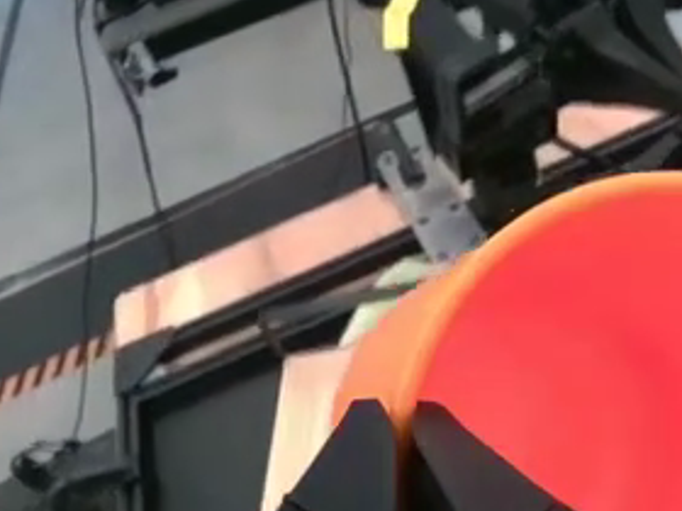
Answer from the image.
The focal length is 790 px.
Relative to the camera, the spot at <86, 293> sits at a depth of 2.5 m.
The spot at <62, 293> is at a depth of 2.5 m.
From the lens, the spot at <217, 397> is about 0.7 m away.
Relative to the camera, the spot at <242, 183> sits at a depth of 2.4 m.
